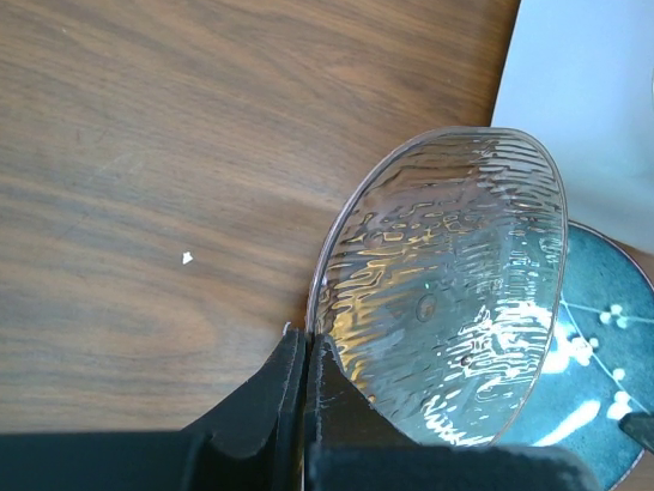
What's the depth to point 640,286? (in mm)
300
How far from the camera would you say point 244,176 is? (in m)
0.303
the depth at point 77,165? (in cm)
27.2
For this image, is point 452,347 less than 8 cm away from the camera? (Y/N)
N
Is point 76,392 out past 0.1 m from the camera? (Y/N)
Y
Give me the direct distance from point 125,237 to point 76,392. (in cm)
9.4
